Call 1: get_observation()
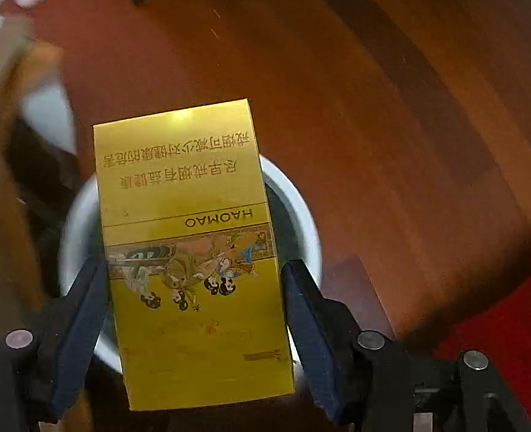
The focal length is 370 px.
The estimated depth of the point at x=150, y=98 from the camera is 69cm.
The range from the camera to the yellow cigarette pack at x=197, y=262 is 12cm.
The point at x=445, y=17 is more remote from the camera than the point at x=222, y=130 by 63cm.
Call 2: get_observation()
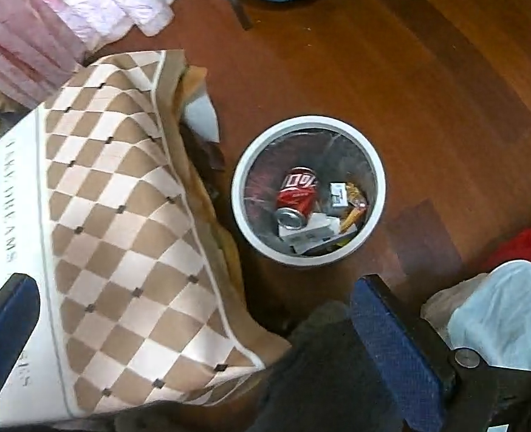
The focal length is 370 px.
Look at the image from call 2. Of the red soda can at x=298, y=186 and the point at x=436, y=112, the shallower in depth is the red soda can at x=298, y=186.
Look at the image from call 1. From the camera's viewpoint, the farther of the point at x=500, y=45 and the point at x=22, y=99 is the point at x=500, y=45.
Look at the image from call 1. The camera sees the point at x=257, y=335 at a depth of 12cm.
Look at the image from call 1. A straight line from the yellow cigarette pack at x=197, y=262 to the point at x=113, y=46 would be 78cm long.
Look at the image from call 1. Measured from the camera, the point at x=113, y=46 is 72cm away.
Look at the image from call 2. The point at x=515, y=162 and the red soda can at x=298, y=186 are 54cm apart.
